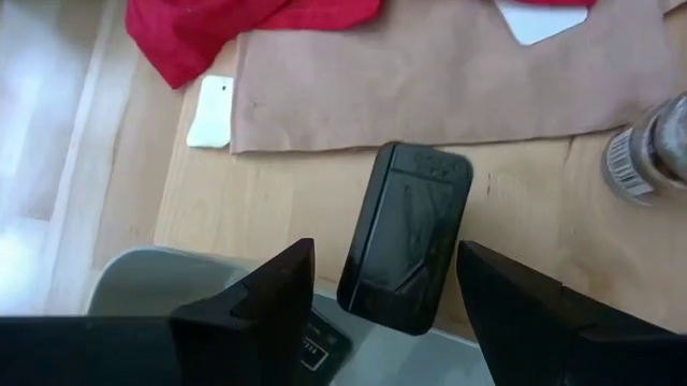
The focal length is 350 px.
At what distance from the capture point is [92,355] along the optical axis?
36mm

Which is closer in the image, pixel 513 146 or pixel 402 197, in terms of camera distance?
pixel 402 197

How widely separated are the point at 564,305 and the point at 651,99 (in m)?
0.155

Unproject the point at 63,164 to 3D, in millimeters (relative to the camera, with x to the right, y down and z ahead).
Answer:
(-218, -25, 264)

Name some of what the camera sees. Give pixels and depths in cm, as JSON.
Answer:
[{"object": "dark grey tin", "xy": [406, 238], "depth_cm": 10.8}, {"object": "tan cloth", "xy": [430, 74], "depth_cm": 19.3}]

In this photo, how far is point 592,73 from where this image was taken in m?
0.171

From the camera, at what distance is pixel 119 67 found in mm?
262

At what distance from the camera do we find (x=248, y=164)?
0.726ft

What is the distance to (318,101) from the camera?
209mm

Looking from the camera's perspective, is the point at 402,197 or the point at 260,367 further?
the point at 402,197

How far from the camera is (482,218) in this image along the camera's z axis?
0.595 ft

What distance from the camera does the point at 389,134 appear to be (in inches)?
7.68

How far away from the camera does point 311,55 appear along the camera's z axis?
21.5 centimetres

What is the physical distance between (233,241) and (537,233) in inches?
6.81

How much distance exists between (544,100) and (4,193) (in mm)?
392

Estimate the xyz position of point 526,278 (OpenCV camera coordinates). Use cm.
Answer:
(4.0, 1.8, 7.6)

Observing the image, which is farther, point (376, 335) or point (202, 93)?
point (202, 93)

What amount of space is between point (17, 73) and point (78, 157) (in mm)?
110
